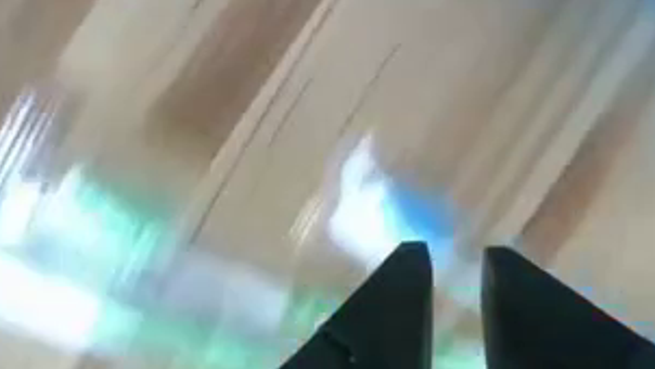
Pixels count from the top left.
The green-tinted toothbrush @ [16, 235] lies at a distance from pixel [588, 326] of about fifteen centimetres.
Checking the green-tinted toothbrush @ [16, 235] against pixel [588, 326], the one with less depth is pixel [588, 326].
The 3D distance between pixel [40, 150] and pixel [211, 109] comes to four centimetres.
